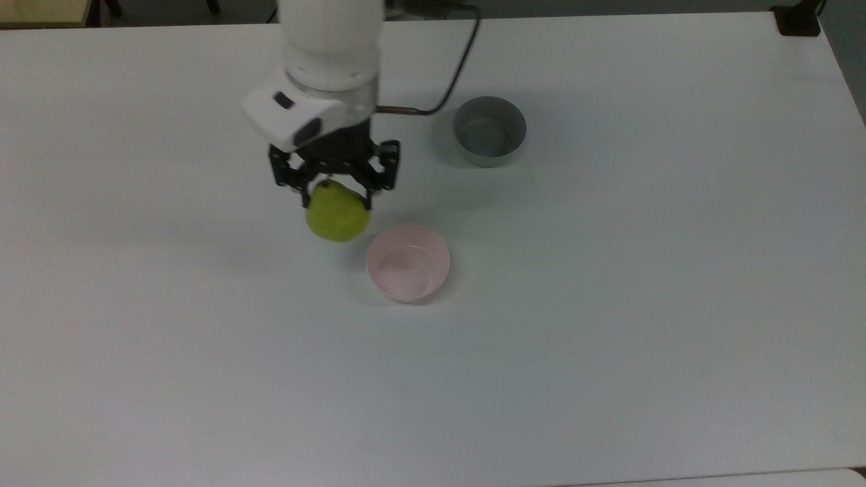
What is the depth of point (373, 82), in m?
0.55
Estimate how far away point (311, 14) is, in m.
0.46
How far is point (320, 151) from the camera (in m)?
0.61
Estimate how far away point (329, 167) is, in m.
0.66
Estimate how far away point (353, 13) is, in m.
0.47
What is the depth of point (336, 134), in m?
0.58
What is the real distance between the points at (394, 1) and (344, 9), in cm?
10.3
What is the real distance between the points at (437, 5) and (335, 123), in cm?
14.2
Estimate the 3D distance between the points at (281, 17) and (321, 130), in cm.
10.6
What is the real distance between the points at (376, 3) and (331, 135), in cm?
14.5
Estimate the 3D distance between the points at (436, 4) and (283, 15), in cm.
14.5
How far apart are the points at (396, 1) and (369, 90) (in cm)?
8.6
